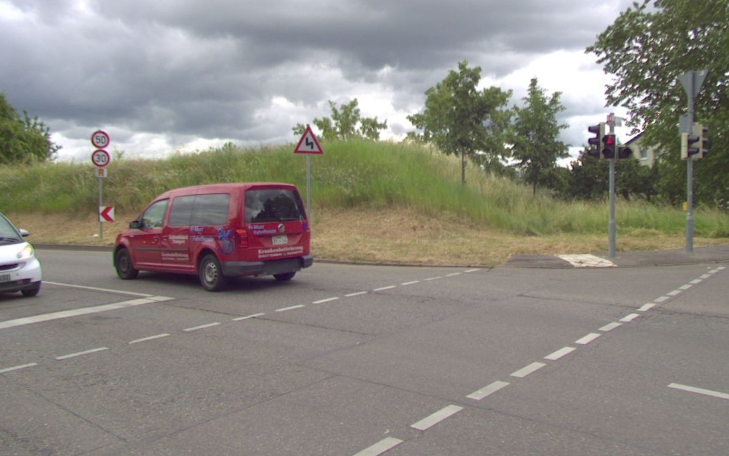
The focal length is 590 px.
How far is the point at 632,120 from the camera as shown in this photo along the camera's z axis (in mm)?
32531

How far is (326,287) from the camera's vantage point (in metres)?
10.2

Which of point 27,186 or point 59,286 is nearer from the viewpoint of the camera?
point 59,286

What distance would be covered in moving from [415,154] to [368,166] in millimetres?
3261

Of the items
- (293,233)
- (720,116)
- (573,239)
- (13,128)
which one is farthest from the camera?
(13,128)

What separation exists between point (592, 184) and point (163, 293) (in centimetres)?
4445

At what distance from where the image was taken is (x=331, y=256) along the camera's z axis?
10014 mm

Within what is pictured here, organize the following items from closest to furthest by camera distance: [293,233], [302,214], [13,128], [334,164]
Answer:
1. [293,233]
2. [302,214]
3. [334,164]
4. [13,128]

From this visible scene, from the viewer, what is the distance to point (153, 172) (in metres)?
25.5

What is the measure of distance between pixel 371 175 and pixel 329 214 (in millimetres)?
10191

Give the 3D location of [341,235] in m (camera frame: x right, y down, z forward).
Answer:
(-0.38, 0.12, 10.34)

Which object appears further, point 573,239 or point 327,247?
point 573,239

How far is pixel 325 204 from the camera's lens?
10129 mm

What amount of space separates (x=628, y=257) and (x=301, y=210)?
26.0ft

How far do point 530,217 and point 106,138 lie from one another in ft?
47.0

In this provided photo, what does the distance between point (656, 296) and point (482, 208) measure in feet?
34.7

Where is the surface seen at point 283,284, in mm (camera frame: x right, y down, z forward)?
(-1430, 971, 10783)

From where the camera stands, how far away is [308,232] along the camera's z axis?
9.56 meters

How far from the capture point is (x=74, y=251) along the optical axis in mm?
18947

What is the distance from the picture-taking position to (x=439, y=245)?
50.3 ft

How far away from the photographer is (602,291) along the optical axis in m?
8.97

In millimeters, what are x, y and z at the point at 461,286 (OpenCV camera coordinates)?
(1630, 937, 9814)

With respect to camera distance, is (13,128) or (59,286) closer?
(59,286)
